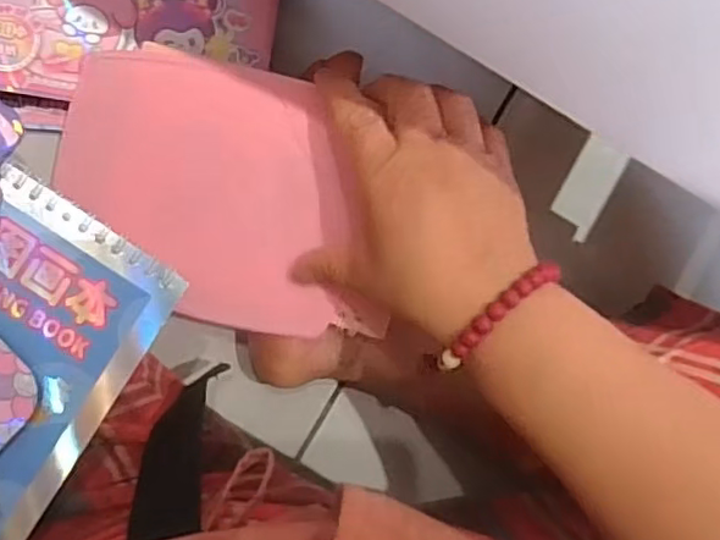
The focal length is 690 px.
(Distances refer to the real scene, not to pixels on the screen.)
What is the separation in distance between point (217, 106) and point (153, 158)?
4.8 centimetres

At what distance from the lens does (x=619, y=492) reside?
28.7 centimetres

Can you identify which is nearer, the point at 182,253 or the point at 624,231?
the point at 182,253

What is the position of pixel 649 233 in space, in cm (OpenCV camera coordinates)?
(19.2, -3.0, 51.6)

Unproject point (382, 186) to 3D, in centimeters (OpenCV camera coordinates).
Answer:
(0.9, -4.0, 32.4)

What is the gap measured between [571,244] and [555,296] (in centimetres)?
19.5

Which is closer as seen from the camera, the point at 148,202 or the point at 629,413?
the point at 629,413

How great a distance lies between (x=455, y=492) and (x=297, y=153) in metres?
0.25

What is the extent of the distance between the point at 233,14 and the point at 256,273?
15.7 centimetres

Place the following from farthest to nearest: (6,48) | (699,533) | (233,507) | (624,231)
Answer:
(624,231)
(6,48)
(233,507)
(699,533)

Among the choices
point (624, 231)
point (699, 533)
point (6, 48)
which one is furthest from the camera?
point (624, 231)

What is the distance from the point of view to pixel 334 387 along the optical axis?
0.47 metres

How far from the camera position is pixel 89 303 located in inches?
11.07

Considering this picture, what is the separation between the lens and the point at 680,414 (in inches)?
11.33

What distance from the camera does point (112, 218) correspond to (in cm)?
38.0

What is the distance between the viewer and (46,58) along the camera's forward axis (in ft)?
1.22

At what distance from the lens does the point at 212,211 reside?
379 millimetres

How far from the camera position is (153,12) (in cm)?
38.1

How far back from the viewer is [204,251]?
383mm

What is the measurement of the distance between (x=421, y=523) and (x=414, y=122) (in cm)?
17.1

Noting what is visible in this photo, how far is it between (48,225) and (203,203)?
113 mm

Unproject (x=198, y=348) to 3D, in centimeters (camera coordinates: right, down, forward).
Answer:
(-10.5, 4.9, 44.2)

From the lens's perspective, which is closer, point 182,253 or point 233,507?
point 233,507
